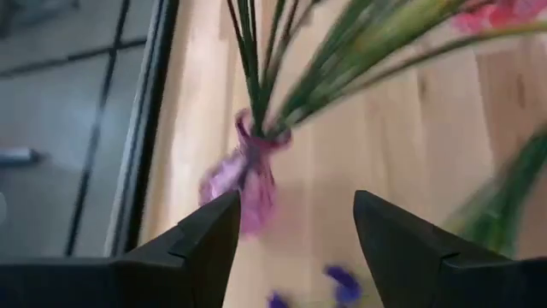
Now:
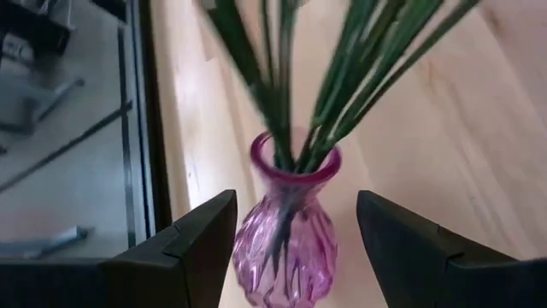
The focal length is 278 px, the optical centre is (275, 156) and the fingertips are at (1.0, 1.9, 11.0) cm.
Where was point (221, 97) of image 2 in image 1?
[222, 75]
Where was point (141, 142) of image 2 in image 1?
[143, 93]
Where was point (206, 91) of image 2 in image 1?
[211, 64]
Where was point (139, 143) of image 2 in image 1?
[141, 93]
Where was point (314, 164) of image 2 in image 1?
[274, 134]
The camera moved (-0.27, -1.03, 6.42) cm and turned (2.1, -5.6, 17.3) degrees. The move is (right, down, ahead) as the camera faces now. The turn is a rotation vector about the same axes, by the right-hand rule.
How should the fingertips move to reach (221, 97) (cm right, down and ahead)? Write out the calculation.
Match in image 1: (222, 75)
Lens distortion: small
Without the rotation = (222, 75) rotated by (-2.1, 5.6, -17.3) degrees = (230, 102)
Parallax in x = 230 − 221 = 9 px, too small to triangulate
Depth ≈ 25.3 cm
Right of the camera = (x − centre x) × depth / focal length = (221 − 275) × 25.3 / 278 = -4.9 cm
Down from the camera = (y − centre y) × depth / focal length = (97 − 156) × 25.3 / 278 = -5.4 cm
From the fingertips = (right, down, depth) − fingertips = (-4.9, -5.4, 25.3) − (1.0, 1.9, 11.0) = (-5.9, -7.3, 14.3) cm
Would closing now pinch that exact spot? no
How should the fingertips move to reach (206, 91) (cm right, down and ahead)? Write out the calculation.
Match in image 1: (211, 64)
Lens distortion: small
Without the rotation = (211, 64) rotated by (-2.1, 5.6, -17.3) degrees = (217, 95)
Parallax in x = 217 − 206 = 11 px
Pixels from centre = 217 − 275 = -58 px
Depth = (focal length × move right − pixels from centre × move ahead) / parallax = (278 × (-0.27) − (-58) × 6.42) / 11 = (-75.06 − (-372.36)) / 11 = 297.3 / 11 = 27.0 cm
Right of the camera = (x − centre x) × depth / focal length = (206 − 275) × 27.0 / 278 = -6.7 cm
Down from the camera = (y − centre y) × depth / focal length = (91 − 156) × 27.0 / 278 = -6.3 cm
From the fingertips = (right, down, depth) − fingertips = (-6.7, -6.3, 27.0) − (1.0, 1.9, 11.0) = (-7.7, -8.2, 16.0) cm
Would closing now pinch that exact spot? no
